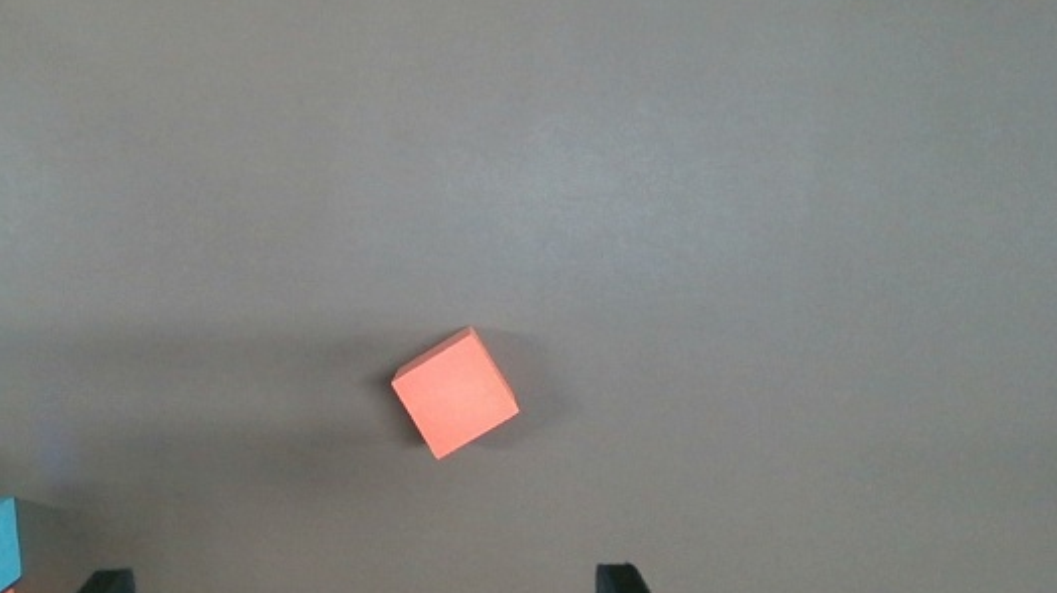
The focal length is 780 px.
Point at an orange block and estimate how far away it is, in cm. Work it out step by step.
Location: (452, 390)
Endpoints: (412, 419), (496, 368)
Span in the image = √((496 − 412)² + (419 − 368)²) = 98 px
True span ≈ 6.4 cm
Depth = focal length × true span / span in the image = 780 × 6.4 / 98 = 50.9 cm
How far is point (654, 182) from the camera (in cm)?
55.1
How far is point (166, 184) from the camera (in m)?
0.564
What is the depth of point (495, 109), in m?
0.553
